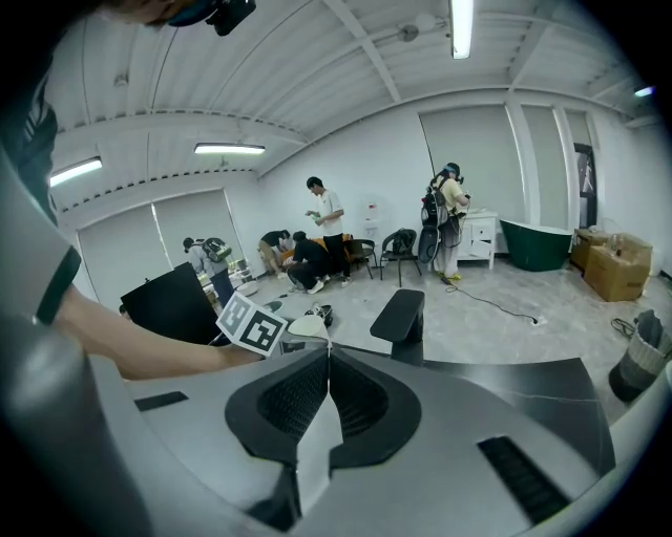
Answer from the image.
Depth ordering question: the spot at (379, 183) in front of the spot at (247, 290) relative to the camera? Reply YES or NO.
YES

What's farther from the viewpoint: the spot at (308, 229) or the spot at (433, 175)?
The spot at (308, 229) is the farther one.

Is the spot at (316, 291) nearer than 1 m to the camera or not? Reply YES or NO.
NO

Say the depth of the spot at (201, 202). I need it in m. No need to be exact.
Around 2.6 m.

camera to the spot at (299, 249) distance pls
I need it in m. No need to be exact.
2.2 m from the camera.

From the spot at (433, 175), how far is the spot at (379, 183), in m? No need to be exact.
Looks like 0.8 m.

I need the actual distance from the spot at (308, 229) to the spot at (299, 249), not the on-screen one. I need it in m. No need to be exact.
Roughly 1.2 m.

